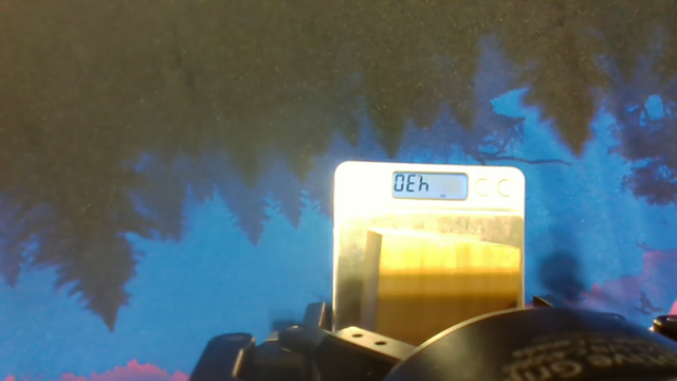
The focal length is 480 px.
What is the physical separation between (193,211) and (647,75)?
0.277 meters

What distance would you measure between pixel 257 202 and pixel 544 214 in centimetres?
16.5

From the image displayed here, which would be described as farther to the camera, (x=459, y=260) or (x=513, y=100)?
(x=513, y=100)

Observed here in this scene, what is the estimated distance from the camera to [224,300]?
266 mm

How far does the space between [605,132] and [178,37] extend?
0.829 ft

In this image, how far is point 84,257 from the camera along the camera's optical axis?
26.3 centimetres

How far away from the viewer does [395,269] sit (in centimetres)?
17.8

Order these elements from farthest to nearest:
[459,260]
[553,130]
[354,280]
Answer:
[553,130], [354,280], [459,260]

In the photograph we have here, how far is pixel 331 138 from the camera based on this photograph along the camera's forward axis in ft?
0.897

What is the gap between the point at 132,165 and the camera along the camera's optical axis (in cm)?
26.6

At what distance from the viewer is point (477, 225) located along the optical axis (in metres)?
0.265

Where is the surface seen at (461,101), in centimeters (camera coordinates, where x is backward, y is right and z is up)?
(-27.9, 6.8, 5.3)

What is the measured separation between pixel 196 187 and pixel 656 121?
27.1cm

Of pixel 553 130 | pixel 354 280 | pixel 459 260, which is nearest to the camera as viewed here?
pixel 459 260

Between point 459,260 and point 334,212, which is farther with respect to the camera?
point 334,212

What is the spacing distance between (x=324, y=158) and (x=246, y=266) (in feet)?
0.245

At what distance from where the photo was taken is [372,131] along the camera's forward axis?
0.275 metres

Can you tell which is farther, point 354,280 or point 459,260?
point 354,280

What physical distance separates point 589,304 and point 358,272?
0.136 metres

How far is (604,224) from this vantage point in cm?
27.9

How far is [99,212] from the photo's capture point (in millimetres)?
264

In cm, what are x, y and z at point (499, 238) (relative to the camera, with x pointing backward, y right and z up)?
(-26.5, 8.5, -2.6)

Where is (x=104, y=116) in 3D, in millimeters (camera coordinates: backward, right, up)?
(-267, -134, 42)
